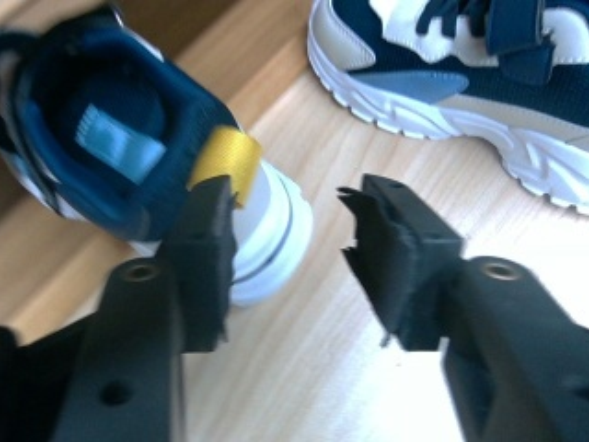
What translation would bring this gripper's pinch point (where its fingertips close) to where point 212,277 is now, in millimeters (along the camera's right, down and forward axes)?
(-20, 5, -32)

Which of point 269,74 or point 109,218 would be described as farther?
point 269,74

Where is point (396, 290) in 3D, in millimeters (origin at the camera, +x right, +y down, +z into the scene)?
(22, 15, 88)

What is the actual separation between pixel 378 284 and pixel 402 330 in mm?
13

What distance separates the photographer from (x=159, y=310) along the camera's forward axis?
0.065 metres

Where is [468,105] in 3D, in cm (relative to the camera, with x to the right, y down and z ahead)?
(9.4, -6.3, 22.3)

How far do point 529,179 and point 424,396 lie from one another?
0.448 ft

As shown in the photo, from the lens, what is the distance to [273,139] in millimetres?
256

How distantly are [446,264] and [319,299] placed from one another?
14.2cm

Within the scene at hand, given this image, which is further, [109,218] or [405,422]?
[405,422]

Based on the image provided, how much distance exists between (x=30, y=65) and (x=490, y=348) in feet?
0.636

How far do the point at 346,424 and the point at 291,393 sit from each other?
0.030 meters

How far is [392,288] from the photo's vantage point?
3.57 inches

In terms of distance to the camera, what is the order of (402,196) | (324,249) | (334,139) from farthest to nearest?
1. (334,139)
2. (324,249)
3. (402,196)

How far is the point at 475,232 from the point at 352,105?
0.106 meters

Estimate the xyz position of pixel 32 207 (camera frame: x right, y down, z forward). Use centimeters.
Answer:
(-16.3, -0.9, 23.5)

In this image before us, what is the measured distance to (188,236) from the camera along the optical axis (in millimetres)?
81

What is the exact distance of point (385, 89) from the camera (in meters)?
0.237

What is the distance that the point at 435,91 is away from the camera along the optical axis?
8.74 inches

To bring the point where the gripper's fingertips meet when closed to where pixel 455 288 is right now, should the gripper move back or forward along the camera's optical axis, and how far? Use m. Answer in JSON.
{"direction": "back", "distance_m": 0.033}

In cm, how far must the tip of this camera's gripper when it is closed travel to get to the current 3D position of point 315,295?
11.3

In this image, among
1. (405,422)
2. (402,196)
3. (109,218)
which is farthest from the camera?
(405,422)

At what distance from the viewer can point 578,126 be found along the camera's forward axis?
0.197 m

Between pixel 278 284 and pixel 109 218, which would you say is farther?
pixel 278 284

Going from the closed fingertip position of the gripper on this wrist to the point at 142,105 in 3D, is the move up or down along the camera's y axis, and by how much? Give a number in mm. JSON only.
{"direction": "up", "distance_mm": 58}

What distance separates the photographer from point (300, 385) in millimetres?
203

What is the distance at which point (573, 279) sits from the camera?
22.6cm
